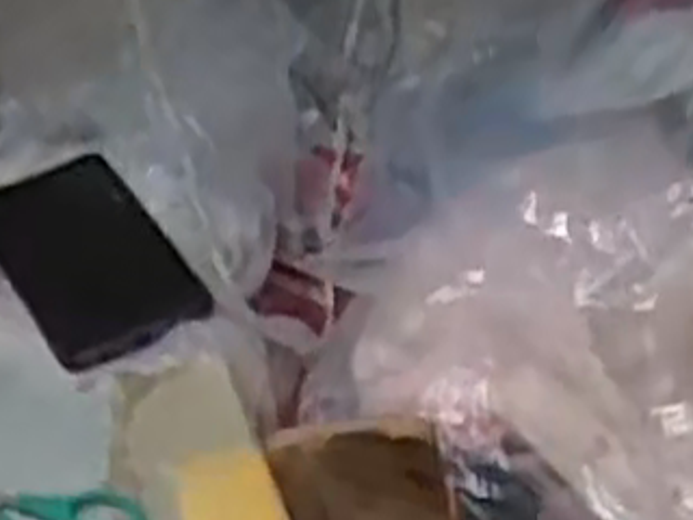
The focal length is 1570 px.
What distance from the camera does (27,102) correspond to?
90.7cm

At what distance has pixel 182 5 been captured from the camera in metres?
0.872

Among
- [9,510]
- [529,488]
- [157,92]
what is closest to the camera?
[9,510]

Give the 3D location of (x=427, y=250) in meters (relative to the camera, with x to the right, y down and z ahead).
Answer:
(0.043, -0.005, 0.831)

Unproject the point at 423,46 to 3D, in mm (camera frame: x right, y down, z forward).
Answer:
(45, -125, 925)

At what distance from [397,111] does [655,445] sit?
288 millimetres

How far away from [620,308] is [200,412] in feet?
0.675

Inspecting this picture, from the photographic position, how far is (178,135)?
0.874 meters

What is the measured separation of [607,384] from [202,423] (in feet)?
0.662

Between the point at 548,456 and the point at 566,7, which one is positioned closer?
the point at 548,456

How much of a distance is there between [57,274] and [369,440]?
273 millimetres

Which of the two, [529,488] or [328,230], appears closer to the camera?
[529,488]

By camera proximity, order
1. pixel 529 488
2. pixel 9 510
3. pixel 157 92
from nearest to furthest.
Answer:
1. pixel 9 510
2. pixel 529 488
3. pixel 157 92

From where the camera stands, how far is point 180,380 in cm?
72.2

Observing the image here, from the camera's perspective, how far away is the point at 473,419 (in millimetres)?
763

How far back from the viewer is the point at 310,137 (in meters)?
0.941

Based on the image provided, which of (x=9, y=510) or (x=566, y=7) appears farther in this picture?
(x=566, y=7)

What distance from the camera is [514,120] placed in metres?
0.950

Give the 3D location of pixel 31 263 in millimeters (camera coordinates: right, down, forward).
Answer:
(-175, 2, 902)

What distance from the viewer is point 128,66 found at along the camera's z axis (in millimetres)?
847

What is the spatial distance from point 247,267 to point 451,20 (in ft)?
0.624

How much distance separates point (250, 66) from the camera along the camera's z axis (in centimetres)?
86.1

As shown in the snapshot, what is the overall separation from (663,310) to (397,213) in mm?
217
